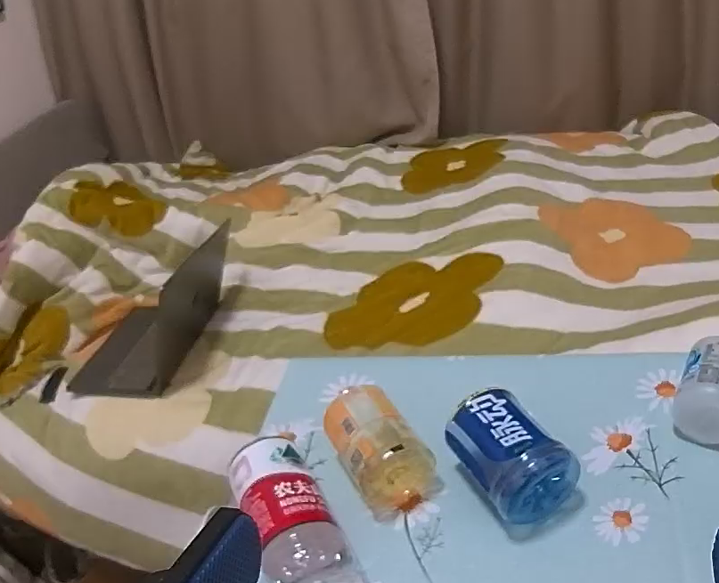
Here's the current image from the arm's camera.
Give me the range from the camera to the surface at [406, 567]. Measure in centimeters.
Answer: The depth is 34.8 cm.
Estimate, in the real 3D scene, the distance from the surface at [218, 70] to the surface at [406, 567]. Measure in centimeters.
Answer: Somewhere around 162.3 cm.
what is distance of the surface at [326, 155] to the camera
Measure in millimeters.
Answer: Estimated at 1530 mm.
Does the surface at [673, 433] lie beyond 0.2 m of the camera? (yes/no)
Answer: Yes.
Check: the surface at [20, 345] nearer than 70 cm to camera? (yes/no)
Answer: No.
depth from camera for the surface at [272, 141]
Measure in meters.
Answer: Depth: 1.709 m.
